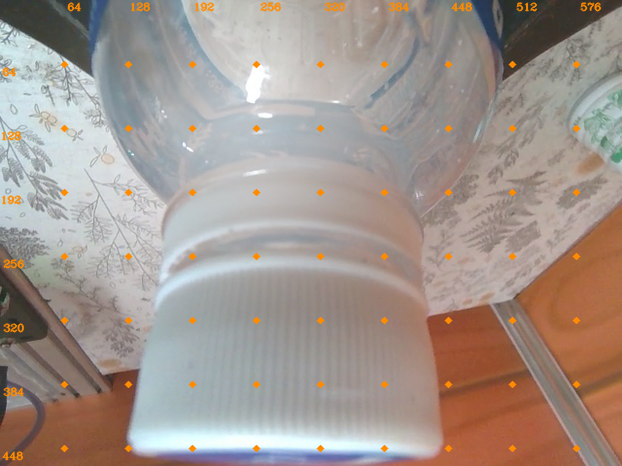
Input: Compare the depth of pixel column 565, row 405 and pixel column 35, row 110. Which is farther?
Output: pixel column 565, row 405
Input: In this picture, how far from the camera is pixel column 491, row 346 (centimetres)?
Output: 71.4
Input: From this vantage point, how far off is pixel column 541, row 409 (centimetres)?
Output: 65.2
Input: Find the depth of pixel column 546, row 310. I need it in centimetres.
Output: 70.0
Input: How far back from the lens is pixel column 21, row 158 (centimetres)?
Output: 24.5
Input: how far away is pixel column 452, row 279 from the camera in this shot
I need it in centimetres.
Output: 57.5
